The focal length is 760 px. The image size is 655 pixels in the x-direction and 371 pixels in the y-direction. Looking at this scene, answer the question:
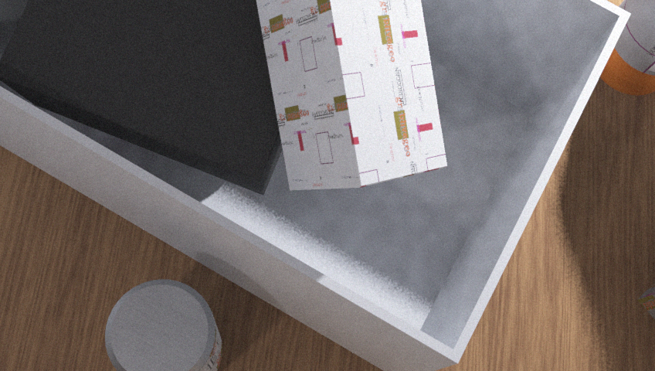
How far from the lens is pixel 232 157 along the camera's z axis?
0.477m

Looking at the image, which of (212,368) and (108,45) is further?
(212,368)

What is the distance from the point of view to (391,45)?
1.388 ft

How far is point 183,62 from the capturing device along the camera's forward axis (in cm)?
48.3

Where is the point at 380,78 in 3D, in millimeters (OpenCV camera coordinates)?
(29, -59, 418)

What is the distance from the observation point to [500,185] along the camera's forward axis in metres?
0.608

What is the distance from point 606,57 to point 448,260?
206 millimetres

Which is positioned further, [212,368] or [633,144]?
[633,144]

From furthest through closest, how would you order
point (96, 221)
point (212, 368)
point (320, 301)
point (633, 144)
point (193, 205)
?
point (633, 144)
point (96, 221)
point (212, 368)
point (320, 301)
point (193, 205)

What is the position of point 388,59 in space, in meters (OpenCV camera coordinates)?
(0.034, -0.070, 0.422)

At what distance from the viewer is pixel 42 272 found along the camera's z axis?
583 millimetres

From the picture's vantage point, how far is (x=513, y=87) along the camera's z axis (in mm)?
638

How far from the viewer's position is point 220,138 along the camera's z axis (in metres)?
0.478

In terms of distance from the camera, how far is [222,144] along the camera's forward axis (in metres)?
0.477

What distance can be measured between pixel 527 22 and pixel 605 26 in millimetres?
59

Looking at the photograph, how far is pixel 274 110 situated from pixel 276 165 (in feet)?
0.477

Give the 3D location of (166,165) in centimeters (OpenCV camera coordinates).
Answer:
(-13.0, -1.7, 61.5)

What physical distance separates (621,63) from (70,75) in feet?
1.462

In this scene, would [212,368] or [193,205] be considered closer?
[193,205]

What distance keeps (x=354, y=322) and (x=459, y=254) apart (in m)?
0.167

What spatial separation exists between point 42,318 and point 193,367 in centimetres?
17.9

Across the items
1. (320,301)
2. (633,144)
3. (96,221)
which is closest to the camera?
(320,301)

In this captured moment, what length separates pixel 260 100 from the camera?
1.583 feet
